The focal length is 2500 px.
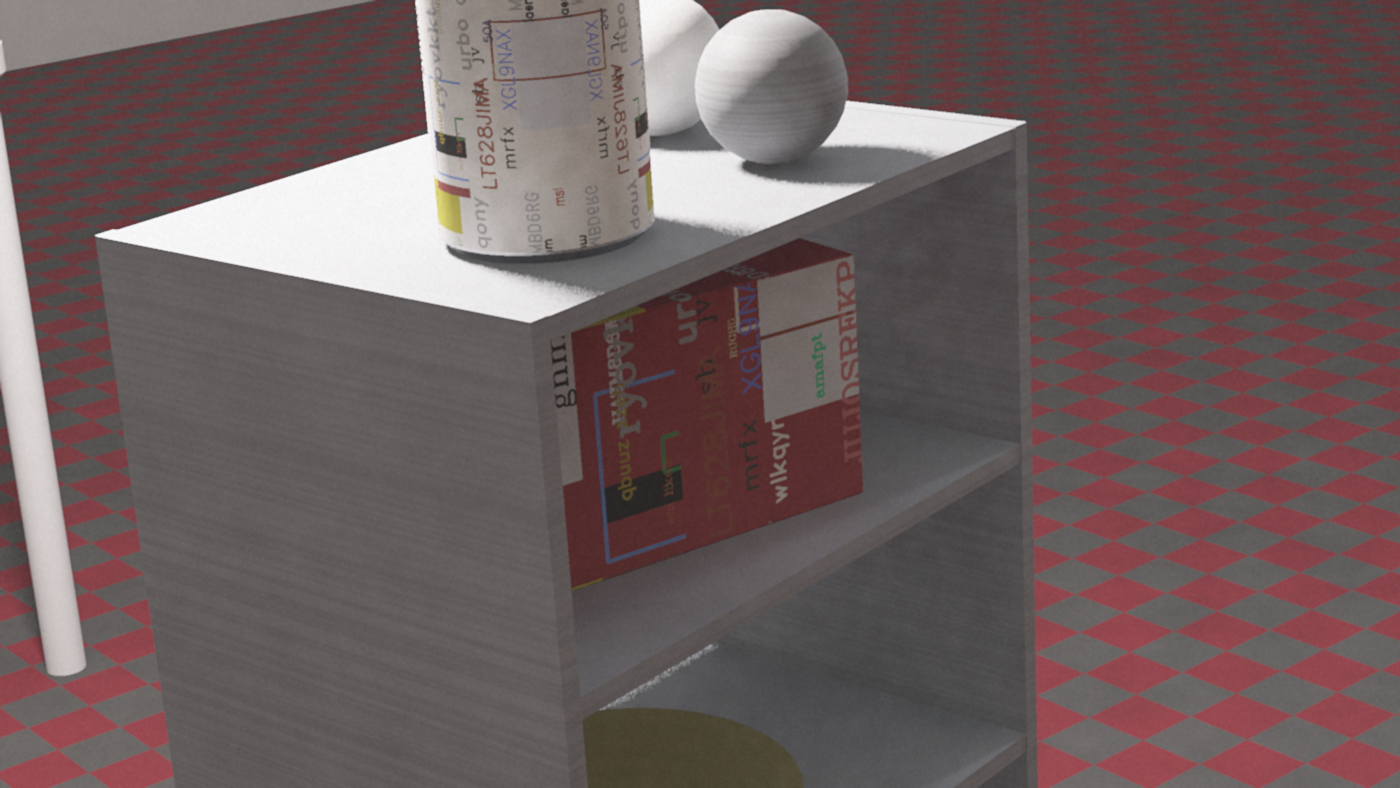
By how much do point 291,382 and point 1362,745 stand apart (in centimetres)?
95.4

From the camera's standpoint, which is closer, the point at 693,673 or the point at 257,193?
the point at 257,193

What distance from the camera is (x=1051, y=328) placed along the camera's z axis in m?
2.417

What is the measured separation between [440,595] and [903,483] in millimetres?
222

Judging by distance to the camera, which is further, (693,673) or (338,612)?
(693,673)

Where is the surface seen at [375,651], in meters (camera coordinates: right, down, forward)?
(-0.112, 0.089, 0.863)

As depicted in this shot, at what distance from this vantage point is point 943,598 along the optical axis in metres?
1.059

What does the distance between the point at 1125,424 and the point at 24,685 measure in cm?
94.3

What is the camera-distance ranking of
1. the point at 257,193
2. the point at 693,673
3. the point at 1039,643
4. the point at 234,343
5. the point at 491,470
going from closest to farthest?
the point at 491,470
the point at 234,343
the point at 257,193
the point at 693,673
the point at 1039,643

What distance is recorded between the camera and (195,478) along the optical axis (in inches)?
35.40

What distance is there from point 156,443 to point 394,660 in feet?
0.421

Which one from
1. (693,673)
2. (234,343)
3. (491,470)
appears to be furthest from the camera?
(693,673)

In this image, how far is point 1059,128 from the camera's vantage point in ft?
10.417

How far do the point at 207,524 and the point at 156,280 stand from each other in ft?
0.299

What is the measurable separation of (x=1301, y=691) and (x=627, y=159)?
3.203 ft

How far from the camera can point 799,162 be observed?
3.067 ft

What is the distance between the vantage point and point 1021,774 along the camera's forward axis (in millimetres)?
1061

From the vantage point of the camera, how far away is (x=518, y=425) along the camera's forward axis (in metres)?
0.783

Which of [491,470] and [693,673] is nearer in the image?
[491,470]

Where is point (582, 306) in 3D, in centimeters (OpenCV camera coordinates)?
(-3.7, -2.7, 78.4)

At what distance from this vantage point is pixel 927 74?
11.549 ft

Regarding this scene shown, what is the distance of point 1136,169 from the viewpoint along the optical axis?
2961 mm

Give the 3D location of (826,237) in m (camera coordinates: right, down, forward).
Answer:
(0.053, -0.065, 1.041)
